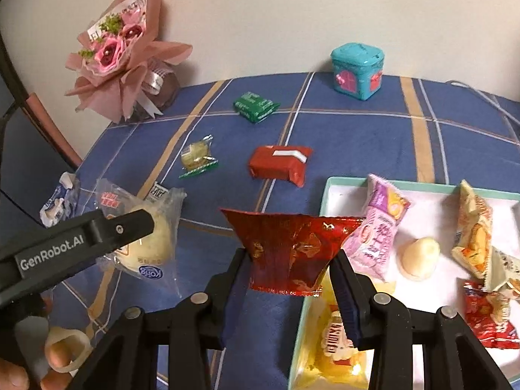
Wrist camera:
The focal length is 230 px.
Drawing a vertical divider line midway between the red-brown snack bar packet near (269, 162) and the yellow packet near (470, 252), which side of it is the yellow packet near (470, 252) on, left or right?
(1) left
(2) right
=> (2) right
If the arm must stay on the far side of the yellow packet near (470, 252) from the red-brown snack bar packet near (269, 162), which side of the yellow packet near (470, 252) should it be on, left or right?
(1) right
(2) left
=> (1) right
In a depth visualization where nearer surfaces are drawn brighter, which would appear brighter, the red-brown snack bar packet near (269, 162) or the yellow packet near (470, 252)?
(1) the yellow packet
(2) the red-brown snack bar packet
=> (1) the yellow packet
